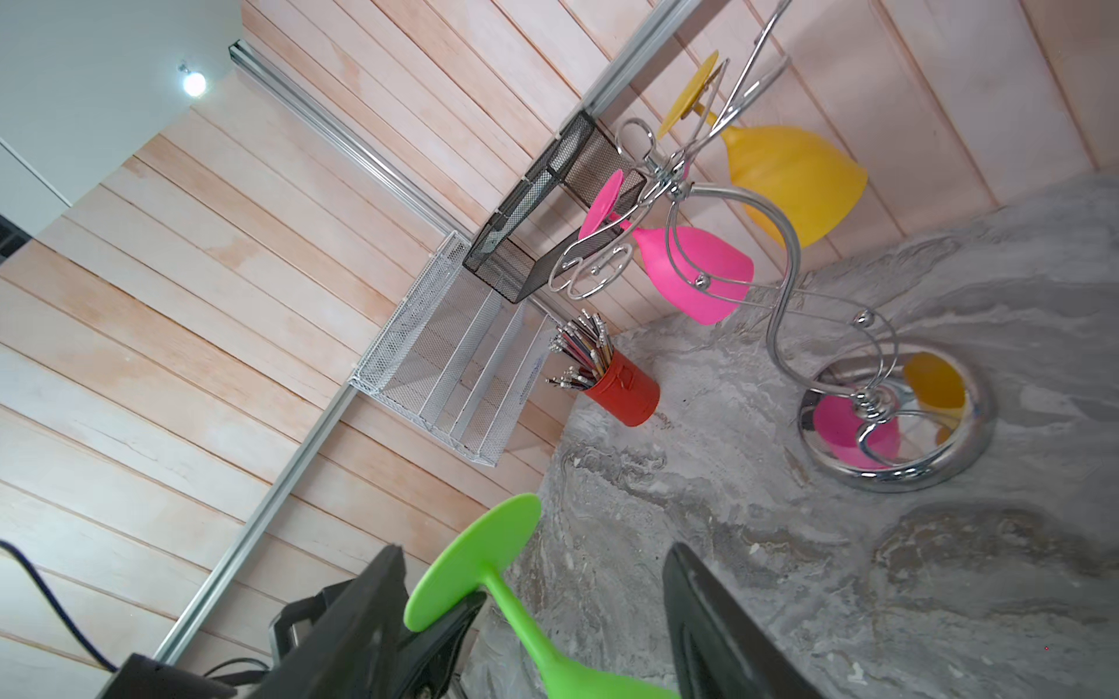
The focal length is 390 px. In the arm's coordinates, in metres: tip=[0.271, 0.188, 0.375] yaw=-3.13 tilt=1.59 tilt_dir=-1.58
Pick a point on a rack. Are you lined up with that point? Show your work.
Rack: at (896, 477)
Going straight down, the gripper lands: below the image
Error right in the image ≈ 0.081 m
Error up in the image ≈ 0.192 m
Image right, in the arm's axes = (cos(yaw), sin(yaw)) = (cos(-3.13), sin(-3.13)) = (-1.000, -0.012)
Image up, in the arm's axes = (-sin(yaw), cos(yaw)) = (0.012, -1.000)
Move = error right · image right + error up · image up = 0.081 · (-1.000, -0.012) + 0.192 · (0.012, -1.000) = (-0.079, -0.193) m
Goal = tip + move = (0.271, 0.188) + (-0.079, -0.193) = (0.192, -0.005) m
Length of the move = √((-0.079)² + (-0.193)²) = 0.209 m
Lined up (within 0.02 m)? 0.209 ≥ 0.02, so no
